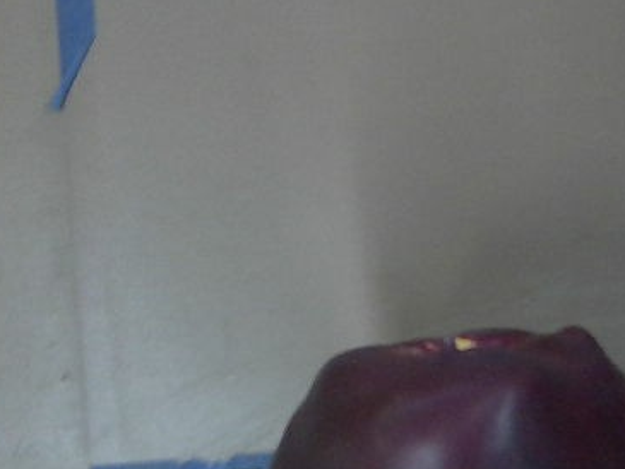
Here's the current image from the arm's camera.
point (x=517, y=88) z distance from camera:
20.1 cm
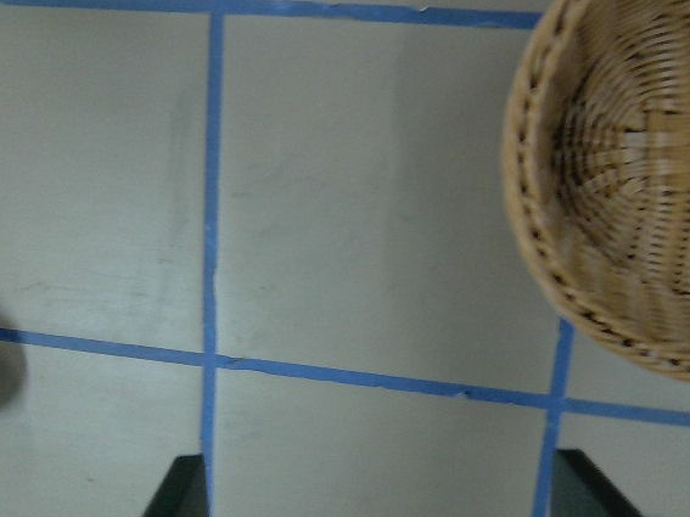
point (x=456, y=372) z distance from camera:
37.9 cm
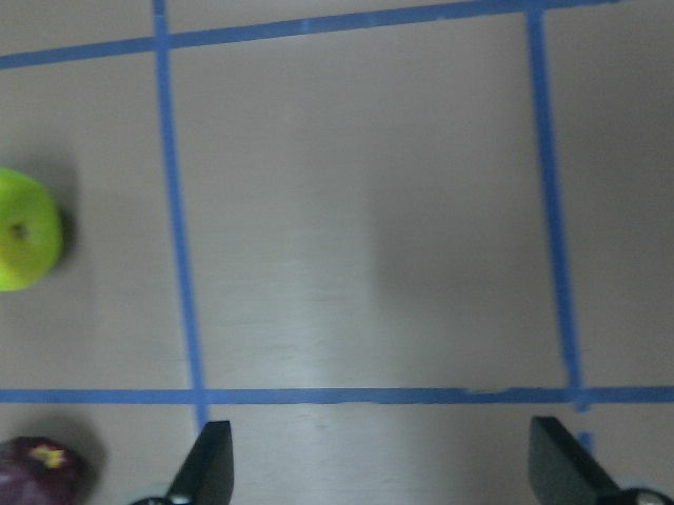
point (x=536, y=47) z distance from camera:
29.3 cm
